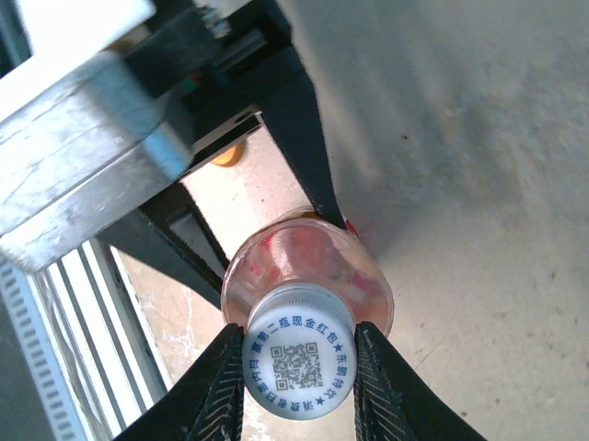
> Along the approach axis, how far is the amber bottle at <308, 266> ahead of the jaws, in mm?
35 millimetres
> Please say distance from gripper finger tip until the white cap at <296, 354>. Measure in mm.
8 millimetres
